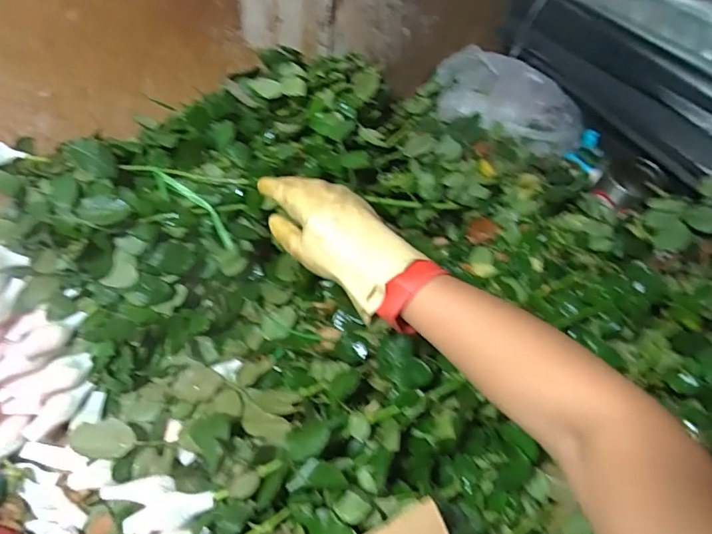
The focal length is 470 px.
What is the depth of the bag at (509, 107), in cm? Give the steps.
Opposite edges: (435, 72), (584, 128)
Physical size ≈ 31.3 cm
Size in pixels = √((584 − 435)² + (128 − 72)²) = 159 px
Depth = focal length × physical size / size in pixels = 470 × 31.3 / 159 = 92.5 cm
